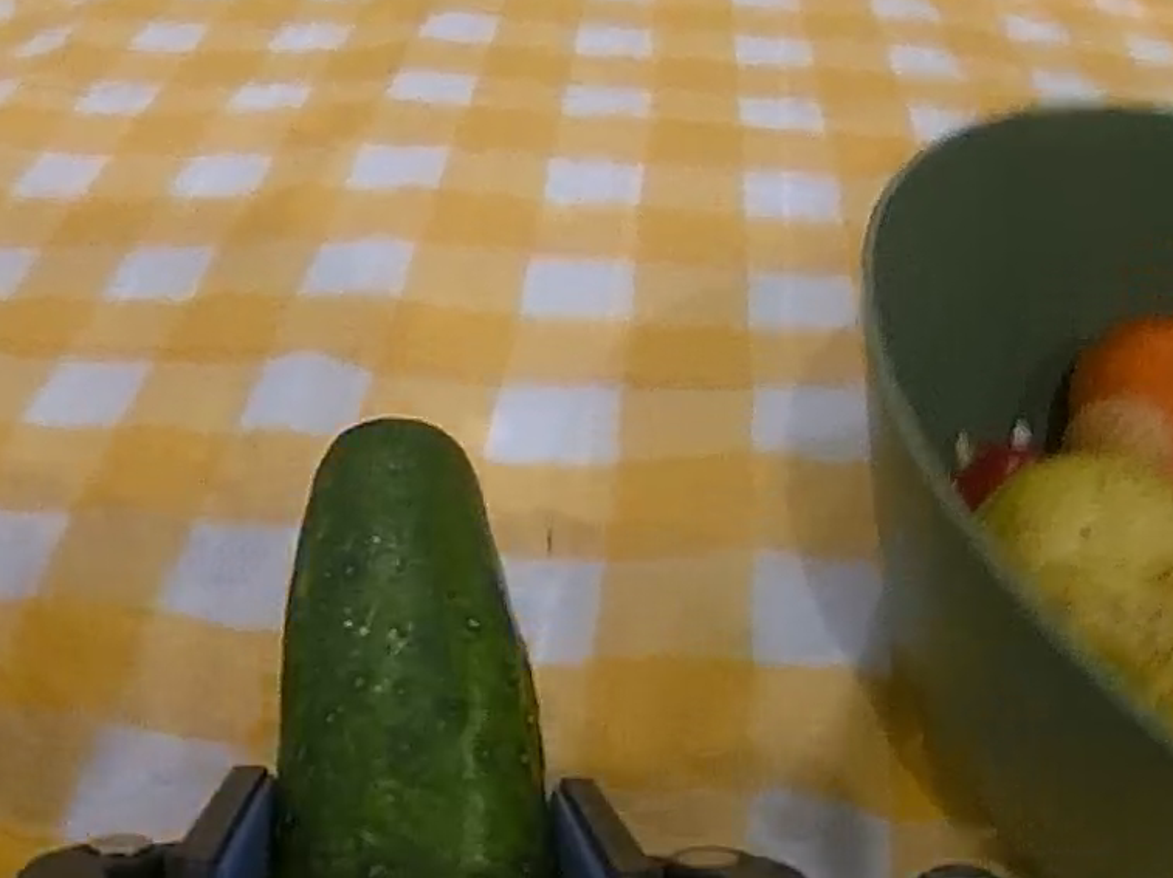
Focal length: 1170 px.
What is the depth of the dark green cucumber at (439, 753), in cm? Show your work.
True size ≈ 3.2 cm
Edges: (276, 753), (543, 753)
Apparent size = 543 - 276 = 267 px
Depth = focal length * true size / apparent size = 1170 * 3.2 / 267 = 14.0 cm
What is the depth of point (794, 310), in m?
0.299
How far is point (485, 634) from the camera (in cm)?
14.6
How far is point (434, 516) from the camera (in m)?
0.159
